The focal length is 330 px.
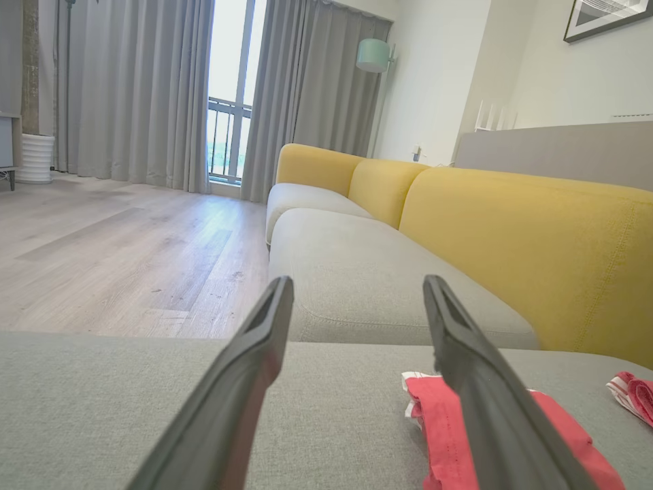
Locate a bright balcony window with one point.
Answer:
(229, 103)

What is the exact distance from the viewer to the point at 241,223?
258.9 centimetres

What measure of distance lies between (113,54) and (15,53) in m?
0.830

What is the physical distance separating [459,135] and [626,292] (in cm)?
141.8

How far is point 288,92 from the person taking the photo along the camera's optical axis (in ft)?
11.242

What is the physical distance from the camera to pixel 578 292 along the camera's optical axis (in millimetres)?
664

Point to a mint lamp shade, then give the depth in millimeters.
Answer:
[375,54], 2954 millimeters

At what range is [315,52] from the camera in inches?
133.11

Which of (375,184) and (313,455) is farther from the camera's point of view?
(375,184)

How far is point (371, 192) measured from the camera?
2.182 metres

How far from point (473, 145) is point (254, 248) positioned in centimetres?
135.5

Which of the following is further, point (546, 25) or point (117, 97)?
point (117, 97)

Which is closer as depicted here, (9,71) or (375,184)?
(375,184)

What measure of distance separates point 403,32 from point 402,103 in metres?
0.796

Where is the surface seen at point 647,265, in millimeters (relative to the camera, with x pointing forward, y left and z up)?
(607, -655, -41)

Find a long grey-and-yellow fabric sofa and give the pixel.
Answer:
(356, 271)

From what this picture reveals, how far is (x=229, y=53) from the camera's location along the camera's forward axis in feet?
11.299

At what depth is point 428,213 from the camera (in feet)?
4.622

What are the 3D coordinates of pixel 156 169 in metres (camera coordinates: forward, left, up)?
(3.419, 1.654, 0.734)

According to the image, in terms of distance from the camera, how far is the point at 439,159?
2.015 meters
